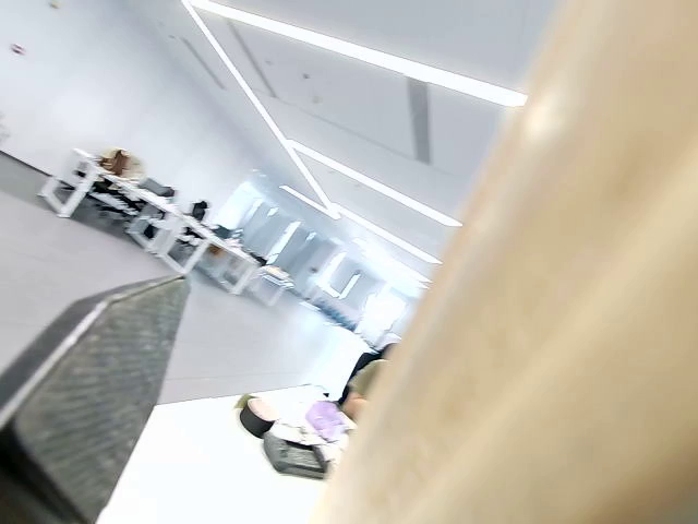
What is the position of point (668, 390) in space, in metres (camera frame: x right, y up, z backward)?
(0.097, -0.035, -0.099)

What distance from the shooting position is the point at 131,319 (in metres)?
0.06

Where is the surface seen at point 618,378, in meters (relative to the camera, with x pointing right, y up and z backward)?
(0.087, -0.033, -0.105)

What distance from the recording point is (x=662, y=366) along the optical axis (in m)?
0.10

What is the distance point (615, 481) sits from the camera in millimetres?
106

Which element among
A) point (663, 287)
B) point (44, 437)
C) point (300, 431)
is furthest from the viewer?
point (300, 431)

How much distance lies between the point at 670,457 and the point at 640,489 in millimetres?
14

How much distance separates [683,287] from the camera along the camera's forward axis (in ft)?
0.32

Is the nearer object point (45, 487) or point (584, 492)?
point (45, 487)

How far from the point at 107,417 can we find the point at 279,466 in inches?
30.49

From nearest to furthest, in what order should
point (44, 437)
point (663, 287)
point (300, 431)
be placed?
1. point (44, 437)
2. point (663, 287)
3. point (300, 431)

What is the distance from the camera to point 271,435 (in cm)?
78.6

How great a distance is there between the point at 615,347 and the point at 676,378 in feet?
0.05

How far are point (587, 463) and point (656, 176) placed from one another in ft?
0.34

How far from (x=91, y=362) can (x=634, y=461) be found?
0.15 meters

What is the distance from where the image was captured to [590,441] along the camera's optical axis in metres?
0.11

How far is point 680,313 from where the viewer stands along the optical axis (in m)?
0.10

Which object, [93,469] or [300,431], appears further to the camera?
[300,431]

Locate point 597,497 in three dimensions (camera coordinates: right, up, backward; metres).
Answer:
(0.083, -0.073, -0.108)

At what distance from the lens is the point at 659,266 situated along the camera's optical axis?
4.10 inches

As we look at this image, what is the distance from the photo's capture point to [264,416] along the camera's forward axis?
80.1cm

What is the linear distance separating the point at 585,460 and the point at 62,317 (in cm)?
14.8

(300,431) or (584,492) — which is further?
(300,431)
